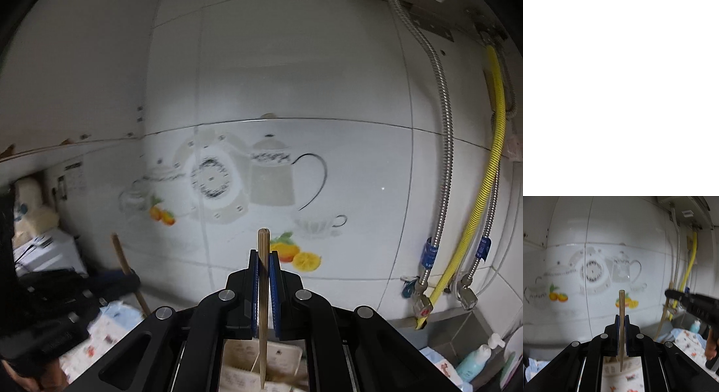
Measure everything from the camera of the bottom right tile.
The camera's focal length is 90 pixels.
Tell me which of the round wooden chopstick seen at (622, 317) and point (620, 226) is more distant from the lens.
Answer:
In terms of distance to the camera, between the round wooden chopstick seen at (622, 317) and point (620, 226) the larger belongs to point (620, 226).
From where the camera sits, does point (564, 336) lie nearer than point (542, 304)?
Answer:
nope
Please tell me the depth of point (592, 300) as seen from the camera. Roughly is fine.
Answer:
Point (592, 300) is at a depth of 30 centimeters.
How far are the round wooden chopstick seen at (622, 317) and point (623, 215) from each other? Roughly is fine.
Answer:
The distance separating the round wooden chopstick seen at (622, 317) and point (623, 215) is roughly 33 centimeters.
Judging by depth only, is point (649, 278) nearer to the viewer than point (623, 215)?
Answer:
nope
Tell me if point (651, 284) is beyond 22 centimeters from the camera.
Answer:
yep
